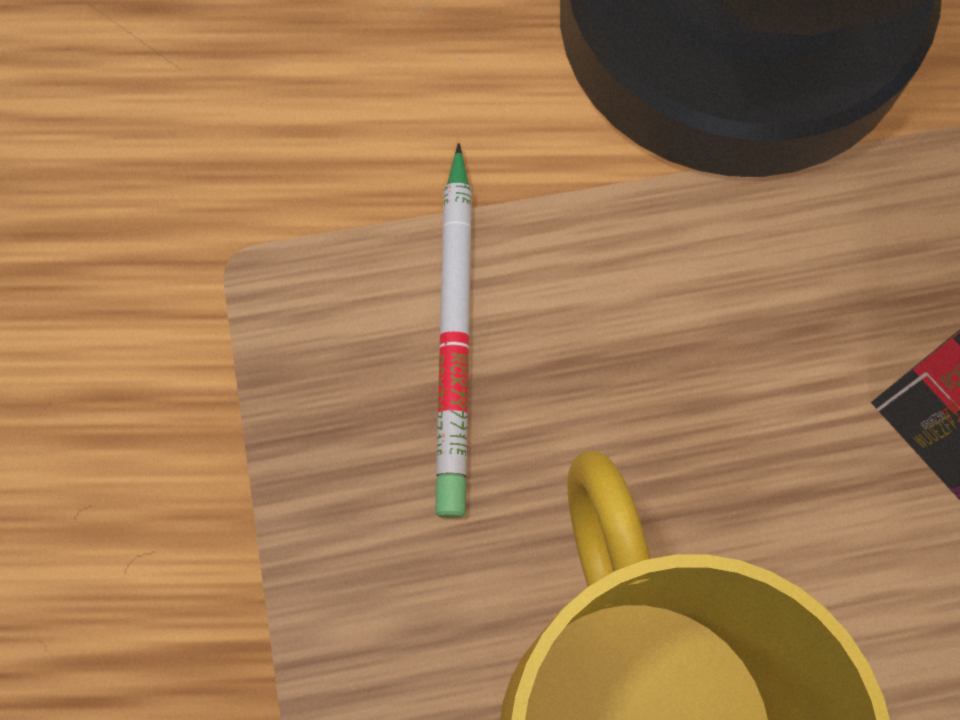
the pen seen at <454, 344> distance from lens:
0.38 m
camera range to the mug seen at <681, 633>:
0.36 m
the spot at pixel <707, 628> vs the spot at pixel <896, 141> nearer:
the spot at pixel <707, 628>
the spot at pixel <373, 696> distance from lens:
0.36 m
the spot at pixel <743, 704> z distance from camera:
0.35 m
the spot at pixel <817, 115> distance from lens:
0.38 m
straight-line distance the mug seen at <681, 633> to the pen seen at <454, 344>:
0.12 m
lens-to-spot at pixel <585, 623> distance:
0.36 m
